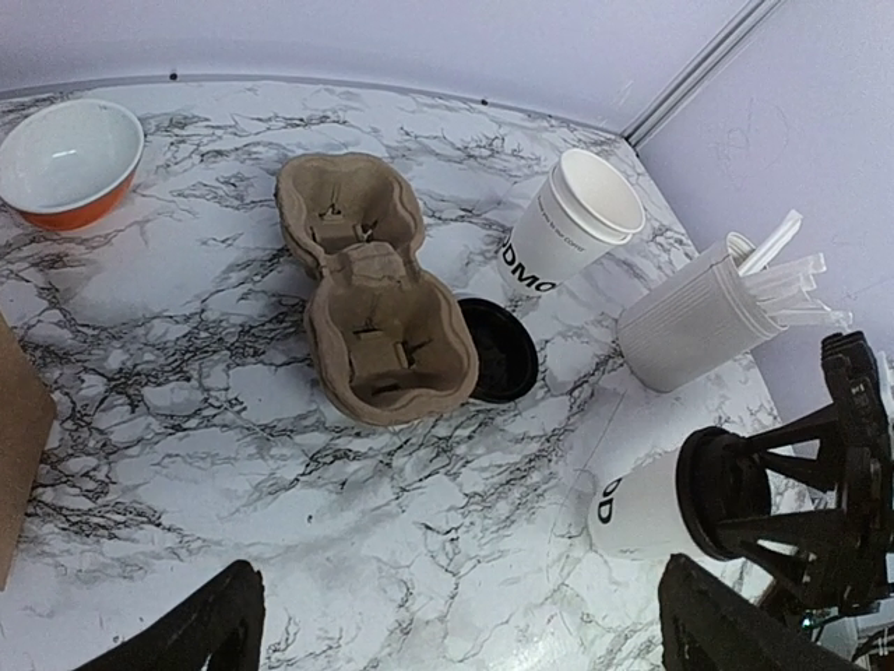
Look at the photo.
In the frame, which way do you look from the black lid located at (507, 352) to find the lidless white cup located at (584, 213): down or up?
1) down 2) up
2
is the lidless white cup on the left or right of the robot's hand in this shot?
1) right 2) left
1
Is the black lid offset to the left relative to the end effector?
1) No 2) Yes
1
